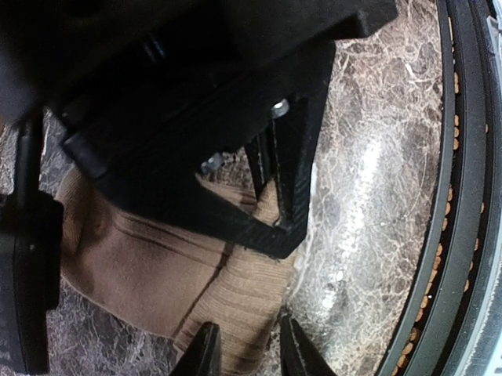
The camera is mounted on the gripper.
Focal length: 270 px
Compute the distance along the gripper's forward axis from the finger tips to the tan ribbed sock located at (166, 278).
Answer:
I'd say 26 millimetres.
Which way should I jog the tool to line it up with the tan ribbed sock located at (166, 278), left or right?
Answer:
Left!
